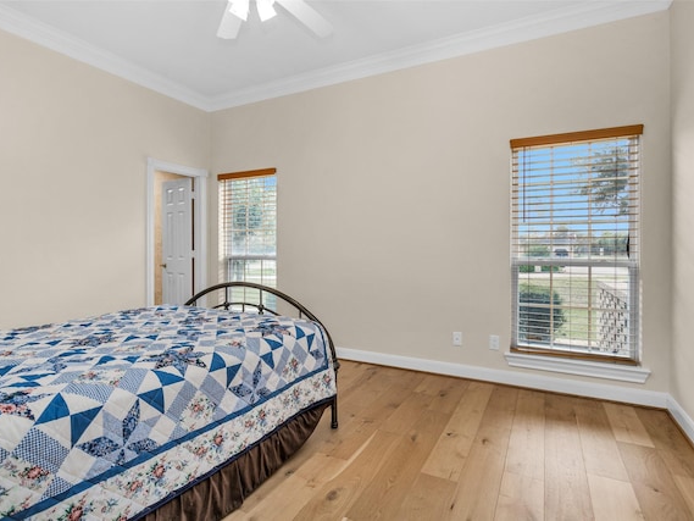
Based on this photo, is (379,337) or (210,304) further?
(210,304)

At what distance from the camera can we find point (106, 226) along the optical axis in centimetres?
381

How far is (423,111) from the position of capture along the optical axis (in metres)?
3.49

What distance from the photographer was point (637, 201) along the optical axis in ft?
8.96

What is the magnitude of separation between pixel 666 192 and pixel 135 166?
471cm

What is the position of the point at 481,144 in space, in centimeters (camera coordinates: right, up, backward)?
(116, 100, -324)

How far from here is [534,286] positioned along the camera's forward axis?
310 cm

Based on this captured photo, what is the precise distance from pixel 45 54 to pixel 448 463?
439 cm

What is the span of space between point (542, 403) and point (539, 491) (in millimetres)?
1146

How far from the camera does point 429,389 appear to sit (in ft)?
10.1

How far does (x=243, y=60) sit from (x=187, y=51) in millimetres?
505

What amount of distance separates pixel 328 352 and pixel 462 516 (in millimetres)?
1103

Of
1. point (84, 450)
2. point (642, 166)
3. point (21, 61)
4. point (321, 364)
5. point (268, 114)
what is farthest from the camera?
point (268, 114)

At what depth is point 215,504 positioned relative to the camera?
1.57 m

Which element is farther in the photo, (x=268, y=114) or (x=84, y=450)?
(x=268, y=114)

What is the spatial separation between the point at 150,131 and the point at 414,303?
3323mm

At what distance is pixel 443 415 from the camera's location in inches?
103

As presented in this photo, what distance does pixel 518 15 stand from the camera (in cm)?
295

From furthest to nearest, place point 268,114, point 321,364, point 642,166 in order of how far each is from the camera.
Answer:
point 268,114 → point 642,166 → point 321,364

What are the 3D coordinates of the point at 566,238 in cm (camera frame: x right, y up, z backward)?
(175, 18, -296)

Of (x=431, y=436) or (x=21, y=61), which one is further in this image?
(x=21, y=61)

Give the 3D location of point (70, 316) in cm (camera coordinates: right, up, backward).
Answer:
(-247, -50, -351)

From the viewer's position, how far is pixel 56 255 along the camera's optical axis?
3.42 metres
